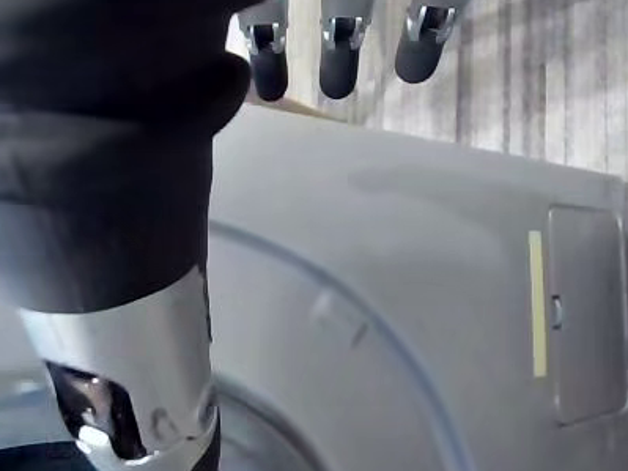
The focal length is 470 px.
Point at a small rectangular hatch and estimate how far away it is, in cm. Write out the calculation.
Position in the image: (586, 314)
Opposite edges: (581, 207), (590, 418)
Size in the image = sqrt((590 - 581)^2 + (418 - 207)^2) = 211 px
True size: about 16.1 cm
Distance from the camera = focal length * true size / size in the image = 470 * 16.1 / 211 = 35.9 cm
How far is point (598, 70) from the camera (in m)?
0.451
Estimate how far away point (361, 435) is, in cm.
25.6
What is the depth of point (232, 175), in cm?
23.5
